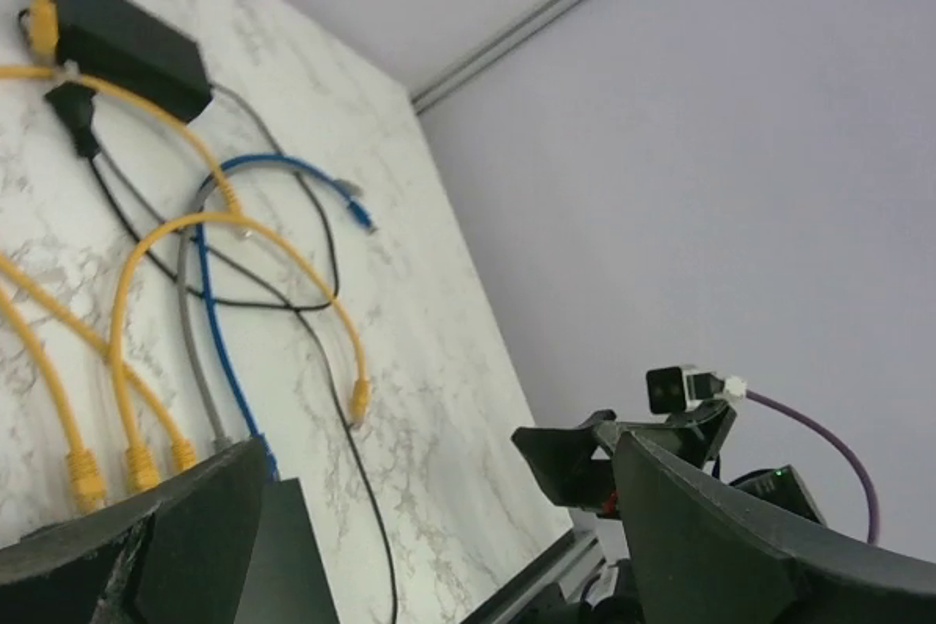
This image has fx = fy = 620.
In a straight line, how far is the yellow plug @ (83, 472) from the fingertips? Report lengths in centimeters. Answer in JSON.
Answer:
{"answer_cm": 22.5}
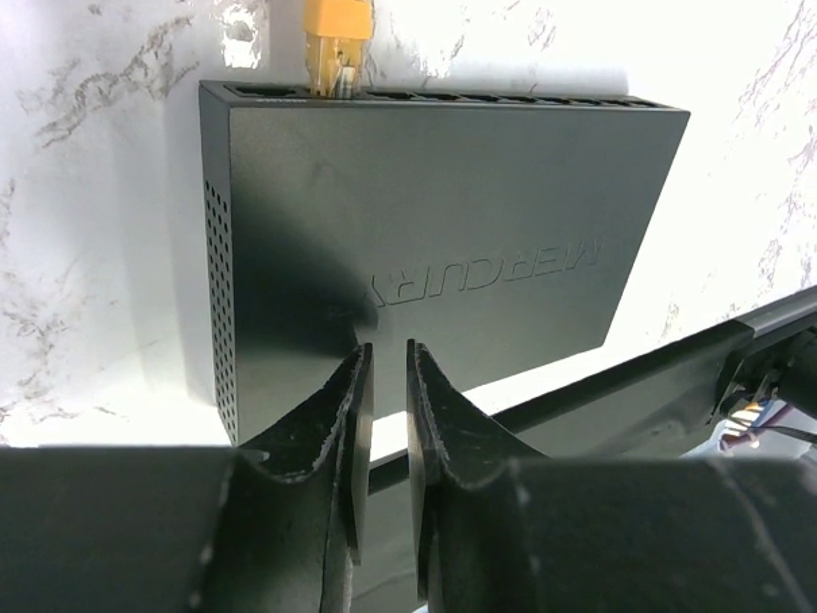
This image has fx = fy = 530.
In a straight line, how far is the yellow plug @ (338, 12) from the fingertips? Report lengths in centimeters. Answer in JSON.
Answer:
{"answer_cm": 8.7}
